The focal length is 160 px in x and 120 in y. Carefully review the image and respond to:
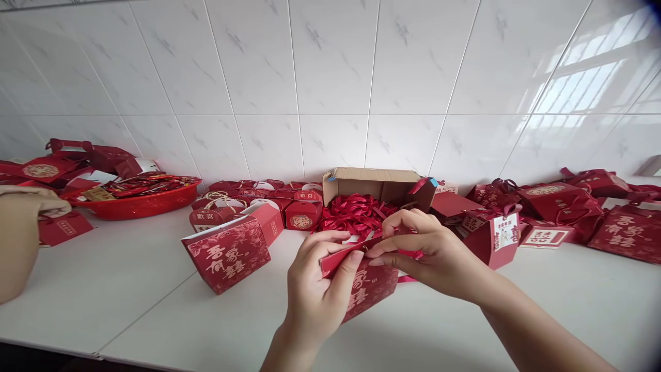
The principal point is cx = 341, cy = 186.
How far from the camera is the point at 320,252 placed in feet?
0.535

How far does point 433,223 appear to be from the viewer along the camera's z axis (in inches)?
6.69

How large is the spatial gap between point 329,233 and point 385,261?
0.071m

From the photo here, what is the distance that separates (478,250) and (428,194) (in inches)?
9.90

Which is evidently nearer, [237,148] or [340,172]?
[340,172]

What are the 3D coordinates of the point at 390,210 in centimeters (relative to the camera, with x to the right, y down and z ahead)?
(17.8, 11.5, 59.2)

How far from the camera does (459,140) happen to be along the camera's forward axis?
58.2 cm

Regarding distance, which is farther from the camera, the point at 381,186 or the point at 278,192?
the point at 381,186

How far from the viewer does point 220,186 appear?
689mm

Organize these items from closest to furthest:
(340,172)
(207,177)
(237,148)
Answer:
1. (340,172)
2. (237,148)
3. (207,177)

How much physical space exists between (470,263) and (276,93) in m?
0.747

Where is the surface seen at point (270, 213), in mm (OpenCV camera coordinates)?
(-188, 97, 434)

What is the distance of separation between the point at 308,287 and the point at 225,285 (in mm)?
281

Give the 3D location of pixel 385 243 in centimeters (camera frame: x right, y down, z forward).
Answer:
(4.5, 7.8, 16.7)

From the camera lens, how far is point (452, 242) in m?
0.144

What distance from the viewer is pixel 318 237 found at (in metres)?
0.186

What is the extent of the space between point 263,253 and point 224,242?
0.103m

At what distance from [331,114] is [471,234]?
623 mm

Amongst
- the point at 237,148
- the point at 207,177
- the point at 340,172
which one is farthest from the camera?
the point at 207,177

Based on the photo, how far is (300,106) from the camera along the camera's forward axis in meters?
0.577

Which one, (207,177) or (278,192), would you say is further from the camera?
(207,177)

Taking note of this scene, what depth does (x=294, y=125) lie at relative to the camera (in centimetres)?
61.2

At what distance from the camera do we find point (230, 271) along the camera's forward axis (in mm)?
309
